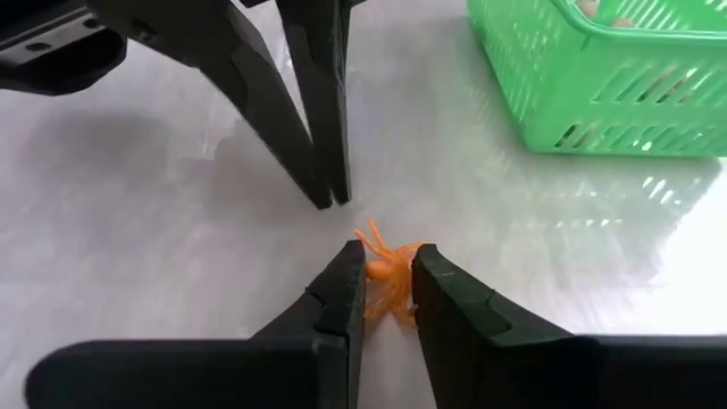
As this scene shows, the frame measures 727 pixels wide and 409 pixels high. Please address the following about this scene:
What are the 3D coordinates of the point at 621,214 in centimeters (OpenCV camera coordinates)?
(9.5, 0.4, 13.3)

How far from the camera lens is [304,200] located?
0.13 meters

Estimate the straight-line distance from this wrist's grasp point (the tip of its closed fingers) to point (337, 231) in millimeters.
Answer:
23

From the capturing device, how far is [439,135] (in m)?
0.15

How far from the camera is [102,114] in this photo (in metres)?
0.15

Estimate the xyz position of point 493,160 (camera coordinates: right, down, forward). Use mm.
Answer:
(52, -17, 146)

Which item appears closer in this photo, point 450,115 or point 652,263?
point 652,263

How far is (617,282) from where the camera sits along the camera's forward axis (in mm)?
116

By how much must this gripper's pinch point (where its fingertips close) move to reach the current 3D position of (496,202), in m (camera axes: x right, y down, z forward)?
(0.038, -0.019, 0.023)

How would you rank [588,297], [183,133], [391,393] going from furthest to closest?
[183,133]
[588,297]
[391,393]

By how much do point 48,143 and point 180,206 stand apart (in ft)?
0.20

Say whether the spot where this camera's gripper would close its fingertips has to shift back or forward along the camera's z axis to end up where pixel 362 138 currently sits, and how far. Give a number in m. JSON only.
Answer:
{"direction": "forward", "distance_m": 0.040}

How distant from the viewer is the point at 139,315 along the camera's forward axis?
0.326ft

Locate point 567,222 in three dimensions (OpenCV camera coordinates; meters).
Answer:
(0.073, 0.006, 0.130)

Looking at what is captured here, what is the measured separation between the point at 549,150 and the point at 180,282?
138 millimetres

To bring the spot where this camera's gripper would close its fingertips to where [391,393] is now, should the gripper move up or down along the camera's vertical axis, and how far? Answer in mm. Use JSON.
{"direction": "down", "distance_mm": 29}

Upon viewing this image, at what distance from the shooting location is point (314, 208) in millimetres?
126

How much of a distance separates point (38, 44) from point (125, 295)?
0.09 metres

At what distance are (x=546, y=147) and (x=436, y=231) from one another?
0.06 m

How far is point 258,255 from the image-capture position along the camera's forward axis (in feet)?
0.37

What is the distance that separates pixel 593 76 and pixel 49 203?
17.7 centimetres

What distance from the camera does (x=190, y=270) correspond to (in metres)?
0.11

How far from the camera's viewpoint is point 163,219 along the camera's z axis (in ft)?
0.39

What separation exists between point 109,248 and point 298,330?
0.08 m

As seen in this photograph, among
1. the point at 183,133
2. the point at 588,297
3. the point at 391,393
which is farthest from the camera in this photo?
the point at 183,133

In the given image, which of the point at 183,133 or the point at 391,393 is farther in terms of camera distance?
the point at 183,133

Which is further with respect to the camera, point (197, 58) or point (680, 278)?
point (680, 278)
